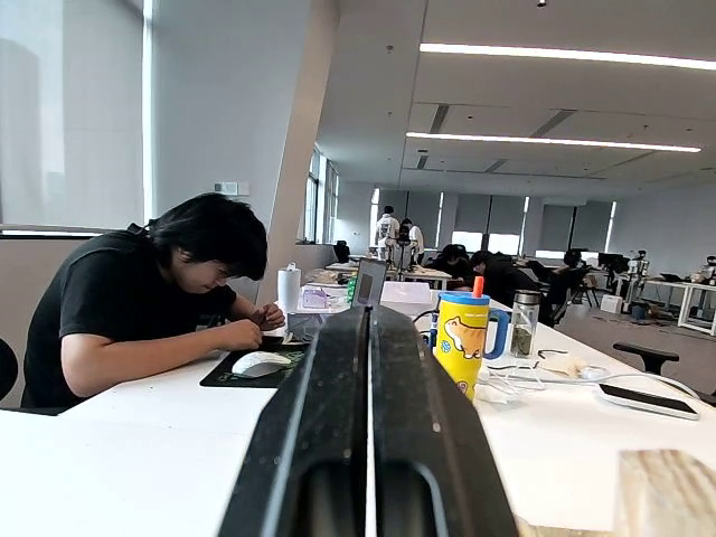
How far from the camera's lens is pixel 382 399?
0.060 metres

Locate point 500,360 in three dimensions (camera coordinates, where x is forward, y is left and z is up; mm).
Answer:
(883, -353, -177)

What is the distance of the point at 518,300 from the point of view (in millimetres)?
924

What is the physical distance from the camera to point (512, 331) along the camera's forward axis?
3.122 feet

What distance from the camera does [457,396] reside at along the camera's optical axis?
63mm

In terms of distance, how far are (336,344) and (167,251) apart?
834 millimetres

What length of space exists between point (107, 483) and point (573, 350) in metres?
1.126

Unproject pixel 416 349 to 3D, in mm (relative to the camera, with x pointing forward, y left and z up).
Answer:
(71, -11, -12)

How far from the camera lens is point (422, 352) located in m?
0.070

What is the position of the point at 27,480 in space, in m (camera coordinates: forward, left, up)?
(0.363, 0.370, -0.206)

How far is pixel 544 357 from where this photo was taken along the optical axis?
0.929 metres

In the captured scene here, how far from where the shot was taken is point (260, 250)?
83.2 cm

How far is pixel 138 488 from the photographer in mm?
371

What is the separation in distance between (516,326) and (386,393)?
3.201ft

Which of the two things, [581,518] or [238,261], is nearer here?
[581,518]

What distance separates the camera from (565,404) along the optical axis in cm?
65.6

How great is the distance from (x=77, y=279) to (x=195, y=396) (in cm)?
34.6

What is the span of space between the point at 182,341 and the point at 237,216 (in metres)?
0.310

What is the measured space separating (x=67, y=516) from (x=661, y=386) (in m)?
1.051

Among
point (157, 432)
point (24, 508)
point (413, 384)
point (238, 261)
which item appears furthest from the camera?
point (238, 261)

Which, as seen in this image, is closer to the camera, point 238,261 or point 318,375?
point 318,375

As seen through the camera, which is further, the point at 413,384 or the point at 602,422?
the point at 602,422

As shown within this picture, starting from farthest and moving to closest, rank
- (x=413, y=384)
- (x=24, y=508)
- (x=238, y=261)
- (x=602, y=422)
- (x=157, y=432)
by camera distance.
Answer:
(x=238, y=261)
(x=602, y=422)
(x=157, y=432)
(x=24, y=508)
(x=413, y=384)
